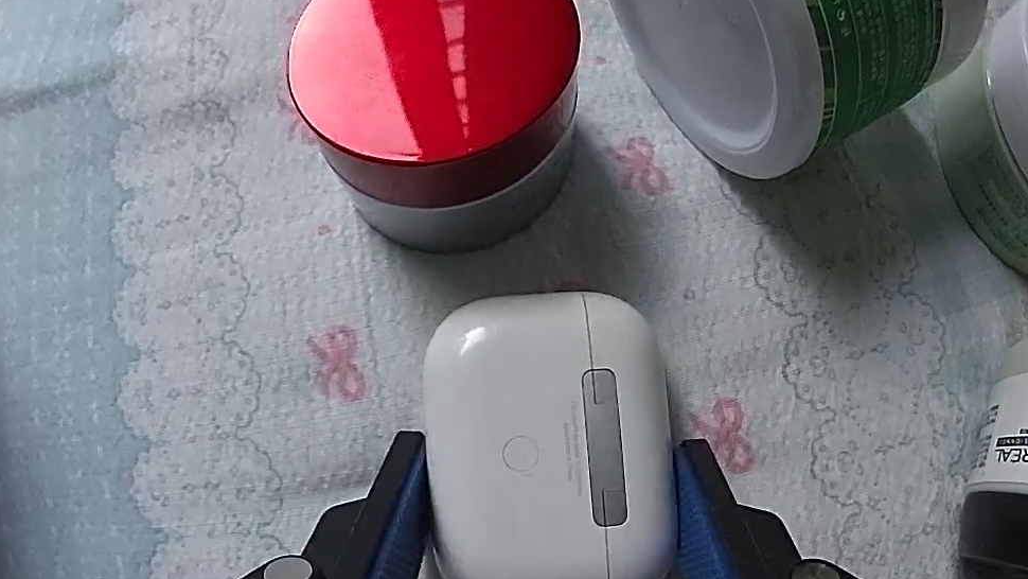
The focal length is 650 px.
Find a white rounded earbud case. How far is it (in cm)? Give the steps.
Location: (545, 392)
Edge pixels: (428, 463), (670, 445)
Size in the image = sqrt((670 - 428)^2 + (463 - 445)^2) = 243 px
Physical size: about 4.0 cm
Distance = focal length * physical size / size in the image = 650 * 4.0 / 243 = 10.7 cm
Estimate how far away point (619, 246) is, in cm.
12.9
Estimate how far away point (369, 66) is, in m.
0.099
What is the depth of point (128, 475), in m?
0.115
